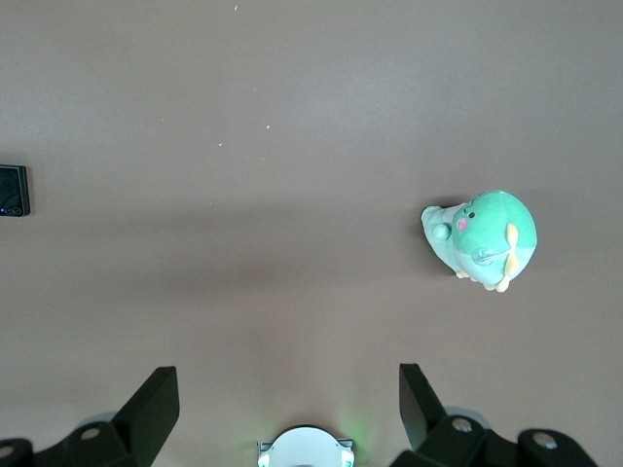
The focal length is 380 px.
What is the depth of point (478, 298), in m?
0.673
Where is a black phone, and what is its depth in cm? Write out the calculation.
Location: (14, 182)
Edges: (15, 165), (15, 216)
Size in pixels = 216 - 165 = 51 px
Real size ≈ 8.3 cm
Distance from the camera = focal length × real size / size in pixels = 380 × 8.3 / 51 = 61.8 cm
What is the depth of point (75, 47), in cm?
57.5
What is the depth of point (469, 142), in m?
0.611
